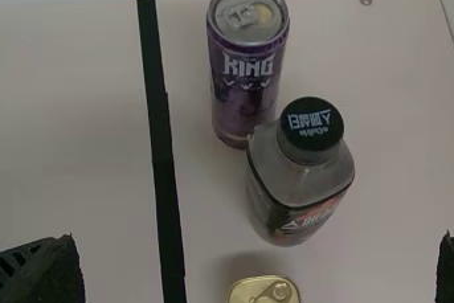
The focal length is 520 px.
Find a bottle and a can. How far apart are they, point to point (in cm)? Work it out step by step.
Bottle: at (301, 175), depth ≈ 33.1 cm
Can: at (248, 20), depth ≈ 34.9 cm
Offset across the image ≈ 11.1 cm
Depth offset = 34.9 - 33.1 = 1.8 cm
Distance = sqrt(offset across the image^2 + depth offset^2) = sqrt(11.1^2 + 1.8^2) = 11.2 cm
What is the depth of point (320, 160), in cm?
31.9
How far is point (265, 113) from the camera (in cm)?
43.6
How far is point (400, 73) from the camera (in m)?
0.533
